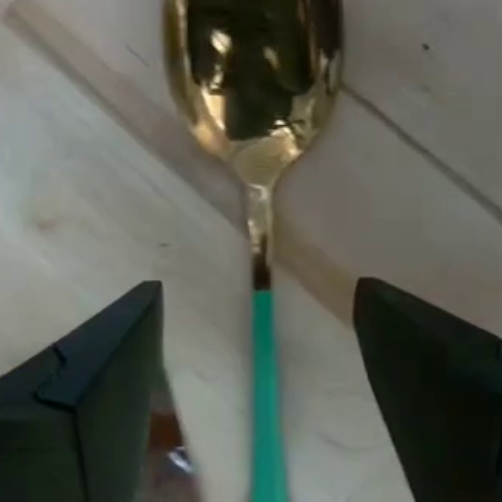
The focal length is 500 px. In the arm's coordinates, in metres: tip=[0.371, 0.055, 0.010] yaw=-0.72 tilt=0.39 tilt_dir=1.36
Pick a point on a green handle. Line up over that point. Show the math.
Green handle: pixel (265, 381)
Where the gripper would land: (276, 295)
Error right in the image ~ -0.003 m
Error up in the image ~ -0.022 m
Image right, in the arm's axes = (cos(yaw), sin(yaw)) = (cos(-0.72), sin(-0.72)) = (0.752, -0.659)
Image up, in the arm's axes = (-sin(yaw), cos(yaw)) = (0.659, 0.752)
Move = error right * image right + error up * image up = -0.003 * (0.752, -0.659) + (-0.022) * (0.659, 0.752) = (-0.017, -0.015) m
Goal = tip + move = (0.371, 0.055) + (-0.017, -0.015) = (0.354, 0.040) m
Length of the move = sqrt((-0.017)**2 + (-0.015)**2) = 0.023 m
Lined up before moving (within 0.02 m)? 0.023 >= 0.02, so no
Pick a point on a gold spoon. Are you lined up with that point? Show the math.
Gold spoon: pixel (251, 40)
Where the gripper would land: (276, 295)
Error right in the image ~ -0.005 m
Error up in the image ~ 0.058 m
Image right, in the arm's axes = (cos(yaw), sin(yaw)) = (cos(-0.72), sin(-0.72)) = (0.752, -0.659)
Image up, in the arm's axes = (-sin(yaw), cos(yaw)) = (0.659, 0.752)
Move = error right * image right + error up * image up = -0.005 * (0.752, -0.659) + 0.058 * (0.659, 0.752) = (0.034, 0.047) m
Goal = tip + move = (0.371, 0.055) + (0.034, 0.047) = (0.405, 0.102) m
Length of the move = sqrt(0.034**2 + 0.047**2) = 0.058 m
Lined up (within 0.02 m)? 0.058 >= 0.02, so no
